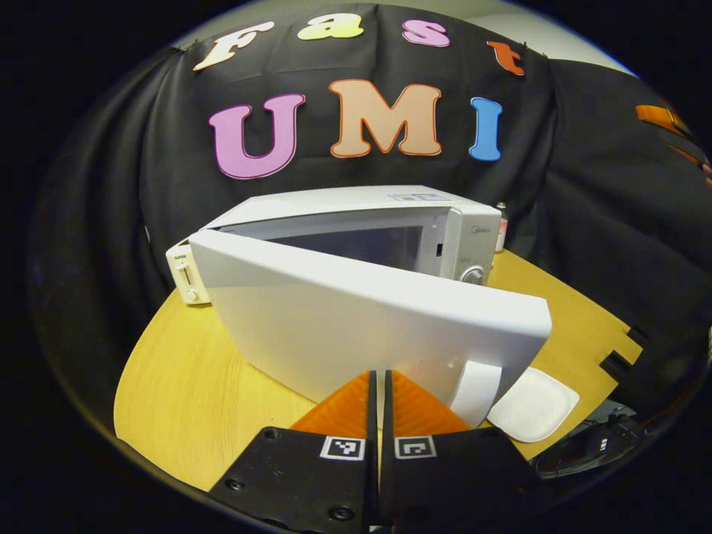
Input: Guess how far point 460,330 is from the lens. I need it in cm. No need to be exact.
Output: 10cm or so.
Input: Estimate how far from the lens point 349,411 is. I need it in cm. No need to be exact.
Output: Roughly 9cm.
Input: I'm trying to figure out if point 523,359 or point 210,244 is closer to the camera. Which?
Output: Pretty sure it's point 523,359.
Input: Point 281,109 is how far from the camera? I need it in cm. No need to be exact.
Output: Estimated at 50cm.
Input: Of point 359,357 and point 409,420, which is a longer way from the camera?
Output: Point 359,357 lies farther out.
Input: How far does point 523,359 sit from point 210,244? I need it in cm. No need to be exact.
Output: Close to 26cm.
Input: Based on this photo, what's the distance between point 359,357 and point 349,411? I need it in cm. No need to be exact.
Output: I get 6cm.
